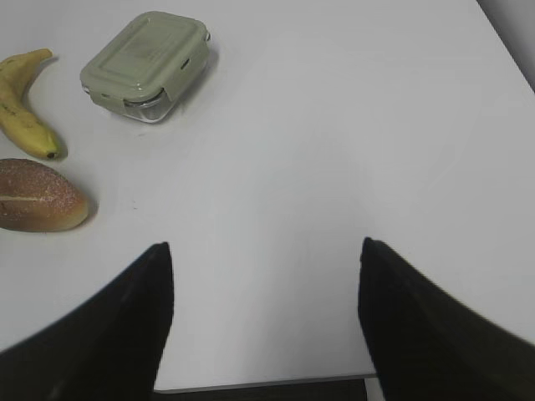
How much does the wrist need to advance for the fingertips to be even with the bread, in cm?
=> 22.6 cm
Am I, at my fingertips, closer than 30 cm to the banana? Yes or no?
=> No
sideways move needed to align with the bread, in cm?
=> Left: 19.1 cm
